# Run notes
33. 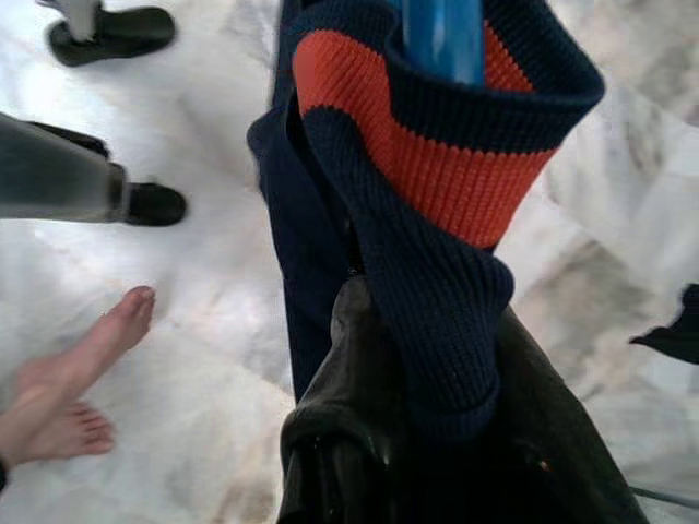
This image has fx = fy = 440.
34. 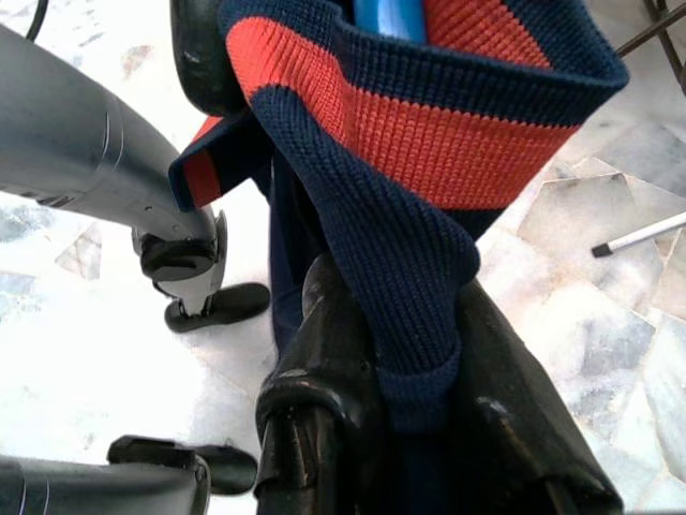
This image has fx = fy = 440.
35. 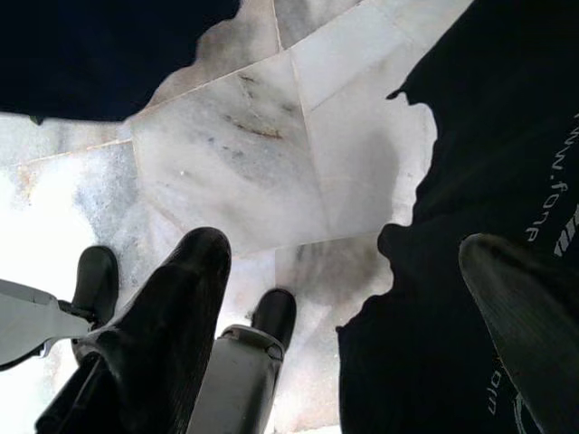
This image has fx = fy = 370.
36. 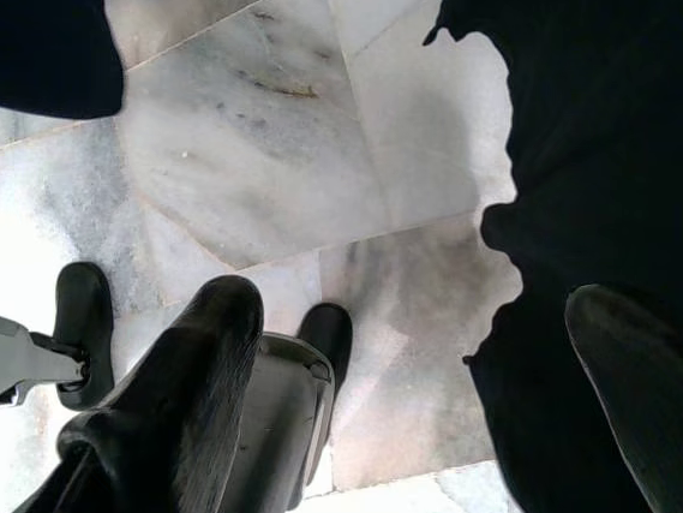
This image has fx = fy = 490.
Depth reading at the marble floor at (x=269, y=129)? about 62.4 centimetres
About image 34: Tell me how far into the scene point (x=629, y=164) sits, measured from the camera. about 102.4 centimetres
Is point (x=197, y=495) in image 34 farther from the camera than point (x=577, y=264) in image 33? no
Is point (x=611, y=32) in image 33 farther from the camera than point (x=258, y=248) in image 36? yes
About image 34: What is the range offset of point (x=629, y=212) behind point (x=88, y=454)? about 25.7 centimetres
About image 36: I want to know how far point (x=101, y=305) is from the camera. about 63.1 centimetres
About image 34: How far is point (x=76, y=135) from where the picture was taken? about 26.4 centimetres
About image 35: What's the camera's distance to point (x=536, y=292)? about 7.4 centimetres
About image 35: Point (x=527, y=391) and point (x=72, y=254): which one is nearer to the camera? point (x=527, y=391)
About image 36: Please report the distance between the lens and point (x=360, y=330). about 62.0 centimetres
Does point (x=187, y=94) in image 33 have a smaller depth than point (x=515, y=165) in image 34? no
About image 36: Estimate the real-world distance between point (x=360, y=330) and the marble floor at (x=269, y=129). about 28.5 centimetres
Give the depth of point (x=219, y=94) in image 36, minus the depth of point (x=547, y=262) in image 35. 55.1 centimetres
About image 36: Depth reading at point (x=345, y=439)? about 62.5 centimetres
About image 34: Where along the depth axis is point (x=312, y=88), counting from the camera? about 6.1 centimetres
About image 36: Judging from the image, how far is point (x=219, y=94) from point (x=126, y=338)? about 34.5 centimetres
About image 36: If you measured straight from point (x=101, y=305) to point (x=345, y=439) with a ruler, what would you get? about 36.3 centimetres
